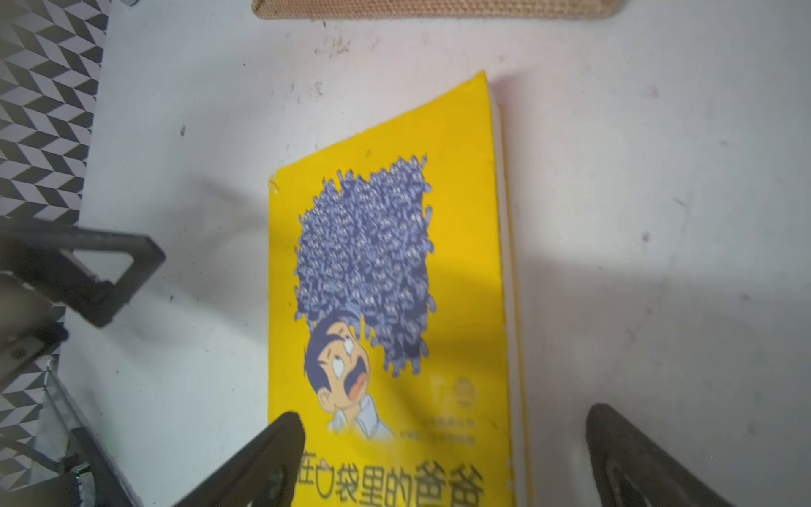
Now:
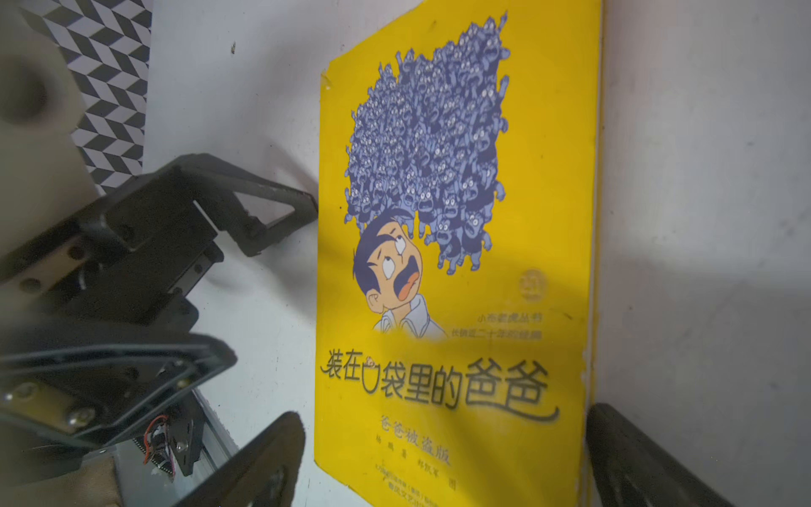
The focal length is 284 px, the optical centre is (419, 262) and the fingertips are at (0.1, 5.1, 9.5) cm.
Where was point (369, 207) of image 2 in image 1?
[318, 306]
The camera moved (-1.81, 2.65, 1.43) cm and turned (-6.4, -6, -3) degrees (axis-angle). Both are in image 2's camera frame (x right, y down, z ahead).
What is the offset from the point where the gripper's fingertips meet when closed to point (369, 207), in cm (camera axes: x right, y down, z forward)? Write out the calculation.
Same point in image 1: (318, 306)
Lens distortion: small, but non-square pixels can throw off triangulation
Estimated depth: about 13.4 cm
Right of the camera: about -2.4 cm
Down from the camera: about -2.4 cm
From the fingertips = (right, down, depth) - fingertips = (-2.4, -2.4, 13.4) - (0.1, 5.1, 9.5) = (-2.5, -7.5, 3.9) cm
Would closing now pinch that exact spot? no
